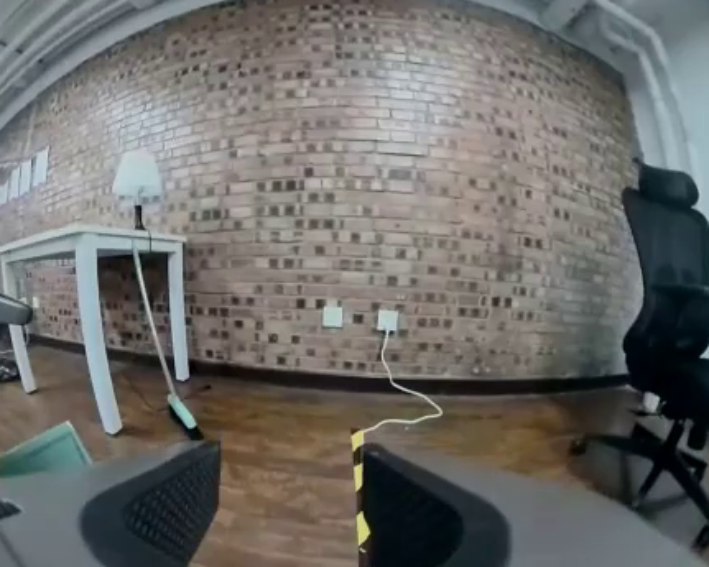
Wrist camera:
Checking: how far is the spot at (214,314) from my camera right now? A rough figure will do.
1.05m
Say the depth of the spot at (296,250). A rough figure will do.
1.06m
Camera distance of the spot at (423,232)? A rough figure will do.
1.10m
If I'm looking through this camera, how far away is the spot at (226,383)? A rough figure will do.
1.03m
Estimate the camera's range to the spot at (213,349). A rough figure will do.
1.06m
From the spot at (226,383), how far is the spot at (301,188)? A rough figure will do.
1.00m
